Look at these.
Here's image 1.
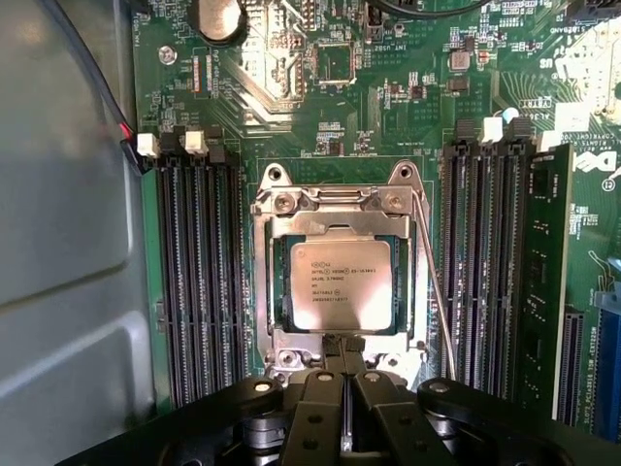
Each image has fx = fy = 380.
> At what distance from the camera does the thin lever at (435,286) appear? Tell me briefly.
Estimated at 0.165 m.
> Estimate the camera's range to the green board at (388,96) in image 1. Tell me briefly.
Maybe 0.159 m.
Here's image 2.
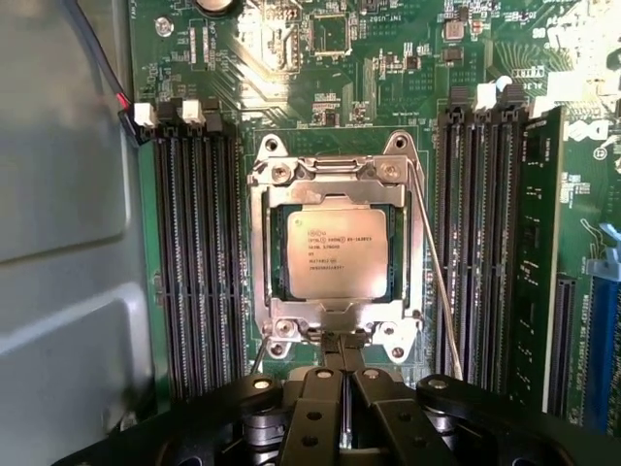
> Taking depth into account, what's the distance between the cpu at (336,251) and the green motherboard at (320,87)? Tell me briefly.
They're about 0.071 m apart.
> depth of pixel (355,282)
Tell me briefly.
0.164 m, roughly.
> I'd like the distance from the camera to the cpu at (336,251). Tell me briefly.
Its depth is about 0.163 m.
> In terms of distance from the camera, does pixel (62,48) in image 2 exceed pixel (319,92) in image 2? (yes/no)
no
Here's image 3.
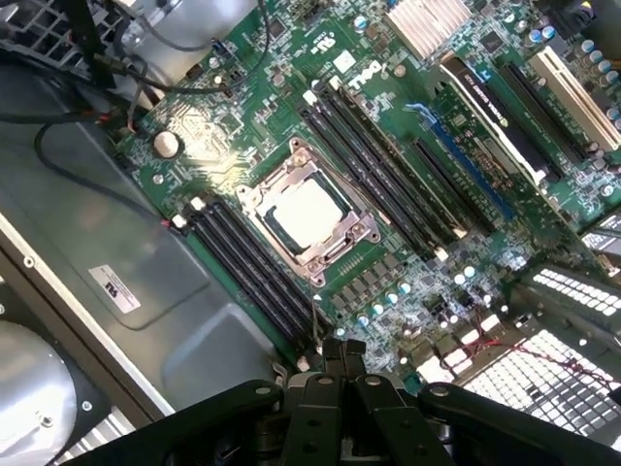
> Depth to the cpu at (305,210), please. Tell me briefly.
0.290 m or so.
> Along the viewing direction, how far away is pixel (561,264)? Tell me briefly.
0.261 m.
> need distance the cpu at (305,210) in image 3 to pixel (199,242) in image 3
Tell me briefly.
Around 0.092 m, point to point.
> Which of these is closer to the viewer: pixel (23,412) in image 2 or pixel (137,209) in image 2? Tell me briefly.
Pixel (23,412) in image 2 is in front.
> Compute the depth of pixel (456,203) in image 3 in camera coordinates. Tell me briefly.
Roughly 0.288 m from the viewpoint.
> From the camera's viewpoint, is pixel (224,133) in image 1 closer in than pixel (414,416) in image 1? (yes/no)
no
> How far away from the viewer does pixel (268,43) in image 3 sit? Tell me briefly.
Pixel (268,43) in image 3 sits about 0.275 m away.
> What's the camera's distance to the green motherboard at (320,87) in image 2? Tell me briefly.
Looks like 0.164 m.
